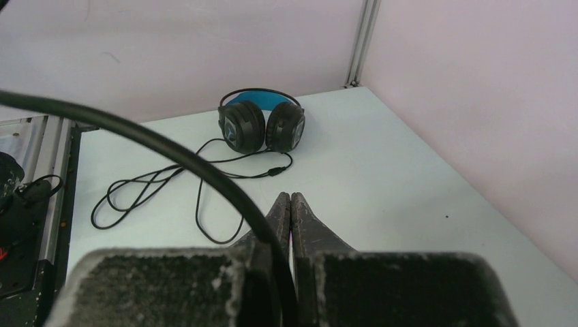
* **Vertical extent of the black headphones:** 0.101 m.
